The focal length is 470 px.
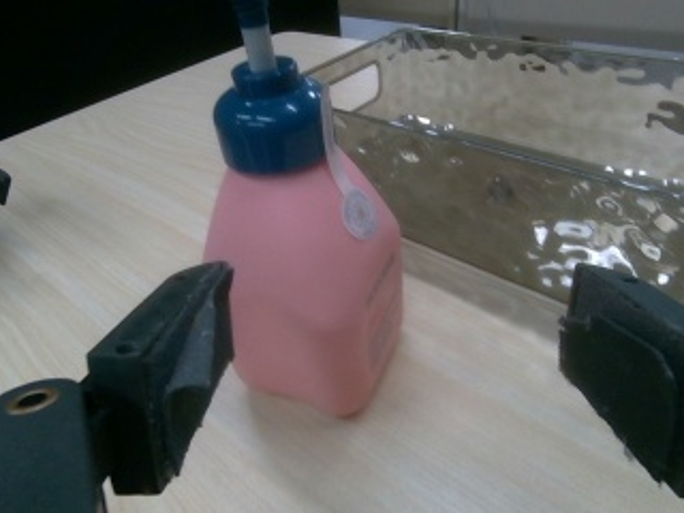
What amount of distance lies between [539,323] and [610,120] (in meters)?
0.177

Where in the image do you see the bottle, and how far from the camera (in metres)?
(315, 278), 0.152 metres

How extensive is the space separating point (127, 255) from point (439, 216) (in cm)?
20.4

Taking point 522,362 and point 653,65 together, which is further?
point 653,65

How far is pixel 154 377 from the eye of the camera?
6.6cm

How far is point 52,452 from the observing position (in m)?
0.052

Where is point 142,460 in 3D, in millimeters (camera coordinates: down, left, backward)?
(30, 29, -68)

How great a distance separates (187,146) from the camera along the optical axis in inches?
16.82

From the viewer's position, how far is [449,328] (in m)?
0.232

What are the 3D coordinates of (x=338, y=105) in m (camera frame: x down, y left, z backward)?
(-0.149, 0.003, -0.459)

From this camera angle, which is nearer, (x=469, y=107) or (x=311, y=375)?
(x=311, y=375)

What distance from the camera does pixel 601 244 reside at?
0.655 feet

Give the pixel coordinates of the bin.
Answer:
[586, 182]

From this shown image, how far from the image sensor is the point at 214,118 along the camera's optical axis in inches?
5.67

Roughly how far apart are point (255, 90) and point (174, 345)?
8.9 cm

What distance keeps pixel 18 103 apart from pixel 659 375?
109.5 centimetres

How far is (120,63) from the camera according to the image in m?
1.062

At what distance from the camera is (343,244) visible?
154mm

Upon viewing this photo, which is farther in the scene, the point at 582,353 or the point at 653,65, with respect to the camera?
the point at 653,65
